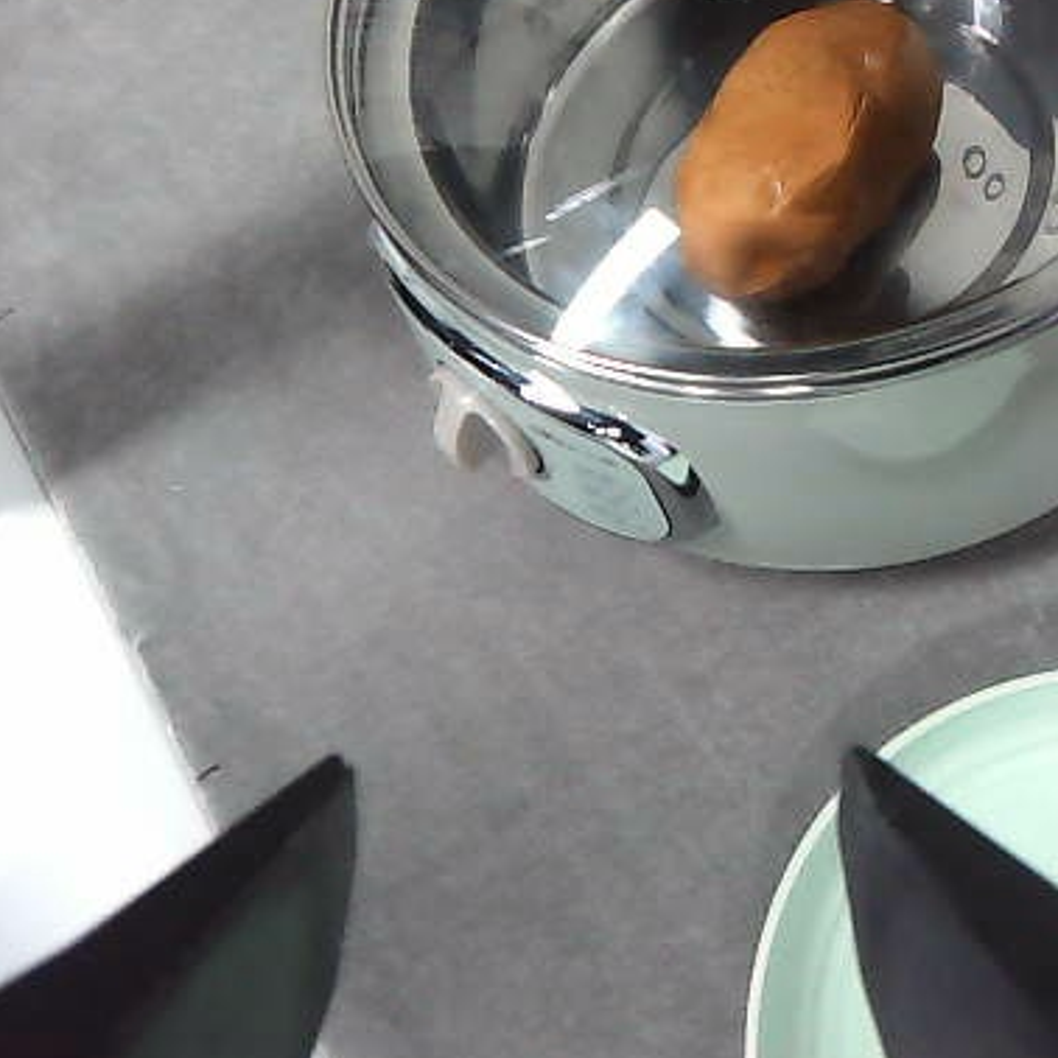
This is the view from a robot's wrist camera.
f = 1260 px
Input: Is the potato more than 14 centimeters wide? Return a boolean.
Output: False
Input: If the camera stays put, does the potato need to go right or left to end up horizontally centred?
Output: Left.
